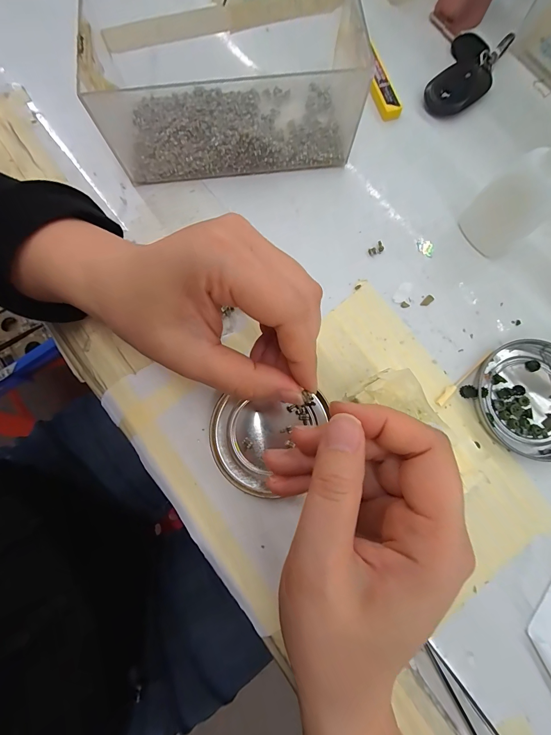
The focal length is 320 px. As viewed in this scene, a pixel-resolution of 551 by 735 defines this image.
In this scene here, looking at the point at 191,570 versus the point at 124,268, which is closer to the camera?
the point at 124,268

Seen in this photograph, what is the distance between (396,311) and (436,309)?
30 mm

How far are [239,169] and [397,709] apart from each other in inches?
14.63

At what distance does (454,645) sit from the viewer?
19.0cm

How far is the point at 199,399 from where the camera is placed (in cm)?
21.9

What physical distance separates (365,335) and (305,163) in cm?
14.7

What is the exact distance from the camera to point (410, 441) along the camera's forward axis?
4.94 inches

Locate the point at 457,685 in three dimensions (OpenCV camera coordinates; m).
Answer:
(0.105, 0.183, 0.184)

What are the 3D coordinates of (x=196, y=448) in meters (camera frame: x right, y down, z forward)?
(-0.053, 0.054, 0.212)

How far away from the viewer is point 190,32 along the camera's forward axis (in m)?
0.234

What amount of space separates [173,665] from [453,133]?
0.560m

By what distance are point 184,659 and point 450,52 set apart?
0.623 meters

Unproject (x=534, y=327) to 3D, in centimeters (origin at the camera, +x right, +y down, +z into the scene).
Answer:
(18.9, -2.9, 23.2)

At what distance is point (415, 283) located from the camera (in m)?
0.240

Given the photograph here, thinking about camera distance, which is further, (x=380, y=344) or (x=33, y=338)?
(x=33, y=338)

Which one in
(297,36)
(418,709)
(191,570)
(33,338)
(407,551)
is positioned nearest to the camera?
(407,551)

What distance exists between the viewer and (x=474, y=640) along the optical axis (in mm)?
191

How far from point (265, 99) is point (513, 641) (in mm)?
426

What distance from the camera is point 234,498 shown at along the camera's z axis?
20.8 centimetres

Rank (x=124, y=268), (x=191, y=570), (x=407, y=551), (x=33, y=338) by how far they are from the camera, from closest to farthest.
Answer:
1. (x=407, y=551)
2. (x=124, y=268)
3. (x=191, y=570)
4. (x=33, y=338)

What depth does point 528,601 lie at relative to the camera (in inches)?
7.66

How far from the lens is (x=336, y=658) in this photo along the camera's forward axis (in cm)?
11.1

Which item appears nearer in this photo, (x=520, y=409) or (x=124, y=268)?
(x=124, y=268)
